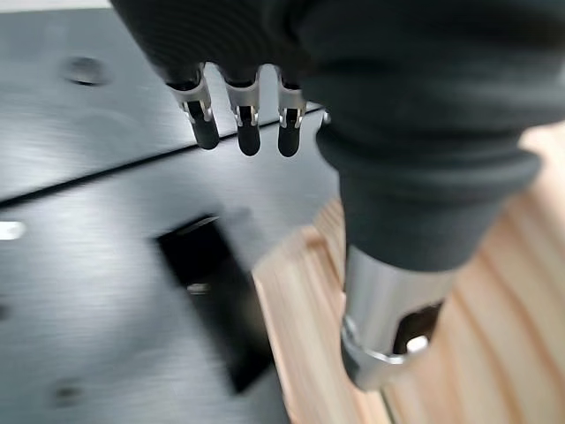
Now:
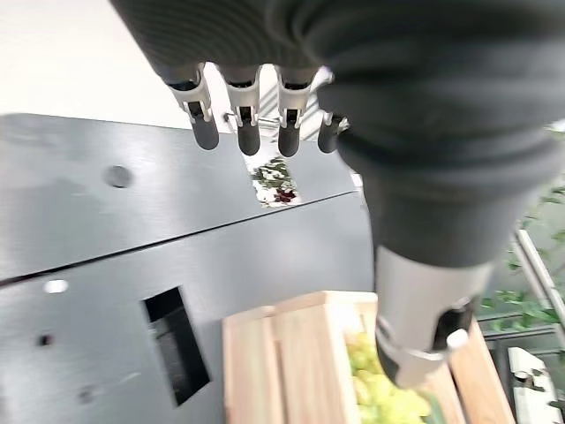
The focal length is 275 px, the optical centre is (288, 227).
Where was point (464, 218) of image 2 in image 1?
on the gripper
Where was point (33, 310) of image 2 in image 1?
out of view
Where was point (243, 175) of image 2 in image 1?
hidden
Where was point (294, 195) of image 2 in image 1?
hidden
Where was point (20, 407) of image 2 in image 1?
out of view
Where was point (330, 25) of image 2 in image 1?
on the gripper
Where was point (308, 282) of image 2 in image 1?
hidden
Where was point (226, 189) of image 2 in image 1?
hidden
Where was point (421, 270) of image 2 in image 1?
on the gripper
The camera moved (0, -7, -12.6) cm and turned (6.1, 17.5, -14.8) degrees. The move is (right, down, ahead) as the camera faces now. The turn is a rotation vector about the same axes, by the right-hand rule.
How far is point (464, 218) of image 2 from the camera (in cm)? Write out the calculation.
Same point in image 1: it moves with the camera, so can't triangulate
Depth: about 6.0 cm
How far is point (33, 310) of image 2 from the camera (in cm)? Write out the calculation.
Same point in image 1: out of view, so can't triangulate
Depth: about 19.9 cm
